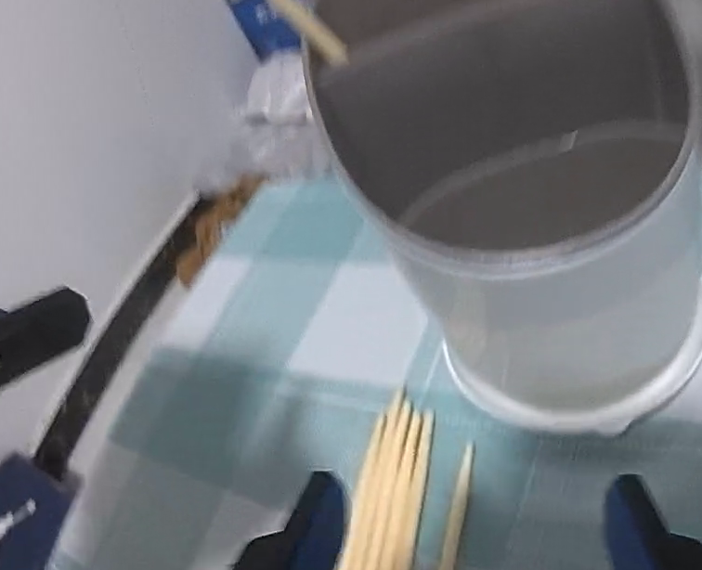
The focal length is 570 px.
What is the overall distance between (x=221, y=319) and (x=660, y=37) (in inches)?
11.35

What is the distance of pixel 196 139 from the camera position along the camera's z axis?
4.226ft

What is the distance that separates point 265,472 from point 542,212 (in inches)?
7.07

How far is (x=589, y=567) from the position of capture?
167 millimetres

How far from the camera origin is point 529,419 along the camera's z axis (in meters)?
0.20

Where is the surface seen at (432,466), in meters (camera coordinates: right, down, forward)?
(0.032, 0.074, 0.225)

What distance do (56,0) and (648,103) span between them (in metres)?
1.17

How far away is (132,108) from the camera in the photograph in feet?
3.74

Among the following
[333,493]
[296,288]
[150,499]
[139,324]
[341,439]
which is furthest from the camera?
[139,324]

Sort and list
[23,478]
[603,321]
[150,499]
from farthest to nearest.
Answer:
[23,478] > [150,499] > [603,321]

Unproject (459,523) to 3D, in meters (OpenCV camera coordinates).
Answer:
(0.039, 0.090, 0.202)

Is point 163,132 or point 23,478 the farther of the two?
point 163,132

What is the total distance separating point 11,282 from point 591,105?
42.60 inches

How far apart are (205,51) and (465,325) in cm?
129.9

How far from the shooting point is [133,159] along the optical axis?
3.802ft

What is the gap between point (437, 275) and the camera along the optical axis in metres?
0.15

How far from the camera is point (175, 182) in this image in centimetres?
125.4

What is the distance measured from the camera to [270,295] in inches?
13.72

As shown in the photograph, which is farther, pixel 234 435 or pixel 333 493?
pixel 234 435

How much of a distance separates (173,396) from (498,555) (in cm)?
21.4

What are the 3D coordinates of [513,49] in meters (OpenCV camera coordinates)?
(0.047, -0.074, 0.163)

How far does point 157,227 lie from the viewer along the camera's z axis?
1.23 metres

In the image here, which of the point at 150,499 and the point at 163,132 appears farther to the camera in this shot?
the point at 163,132
